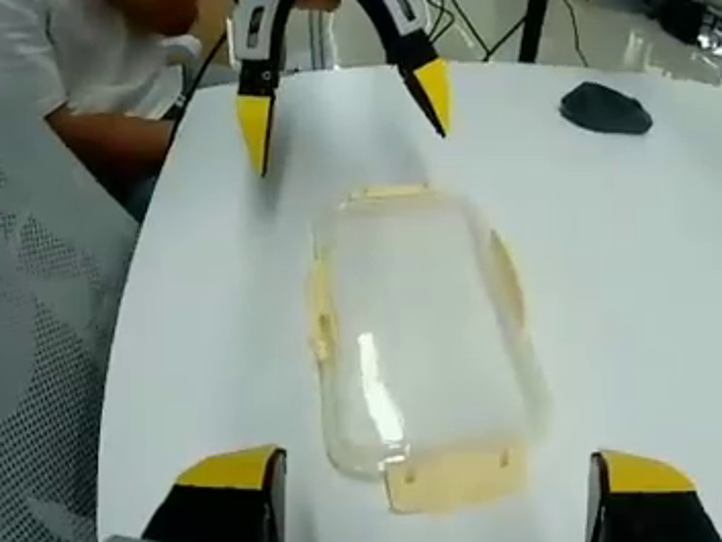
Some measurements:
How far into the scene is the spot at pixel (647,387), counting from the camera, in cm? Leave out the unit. 19.6
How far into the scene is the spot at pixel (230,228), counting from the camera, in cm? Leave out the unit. 29.1
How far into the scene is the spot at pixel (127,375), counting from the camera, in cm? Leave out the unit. 21.9
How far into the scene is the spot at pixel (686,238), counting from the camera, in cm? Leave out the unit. 26.6
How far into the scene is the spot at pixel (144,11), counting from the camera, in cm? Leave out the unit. 50.2
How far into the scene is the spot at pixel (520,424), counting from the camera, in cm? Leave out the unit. 19.3
